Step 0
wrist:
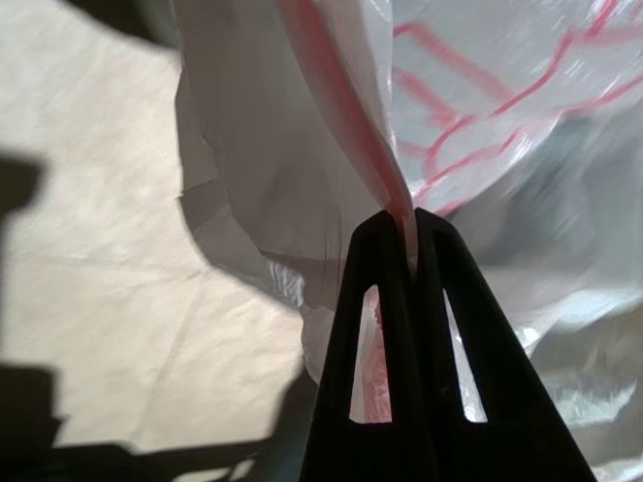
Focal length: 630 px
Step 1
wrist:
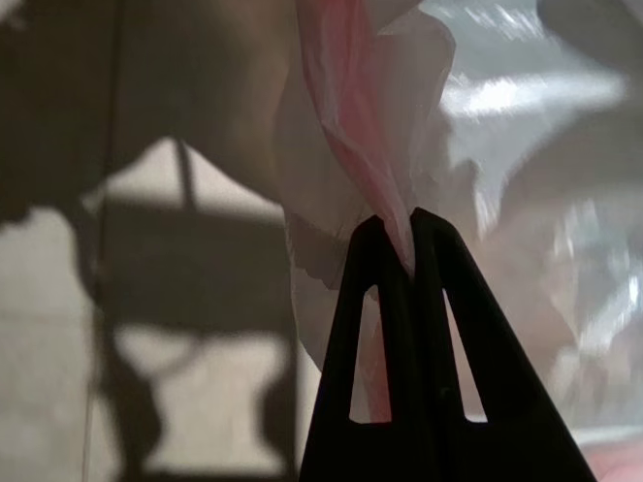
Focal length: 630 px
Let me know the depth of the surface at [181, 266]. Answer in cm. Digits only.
38.6
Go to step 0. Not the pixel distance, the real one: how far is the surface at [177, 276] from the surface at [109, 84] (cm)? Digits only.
19.3
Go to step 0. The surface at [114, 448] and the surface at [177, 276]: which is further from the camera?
surface at [114, 448]
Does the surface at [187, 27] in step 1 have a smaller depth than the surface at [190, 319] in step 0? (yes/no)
yes
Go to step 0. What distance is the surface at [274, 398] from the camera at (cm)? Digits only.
75.6
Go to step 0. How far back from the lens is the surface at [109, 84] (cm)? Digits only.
44.9
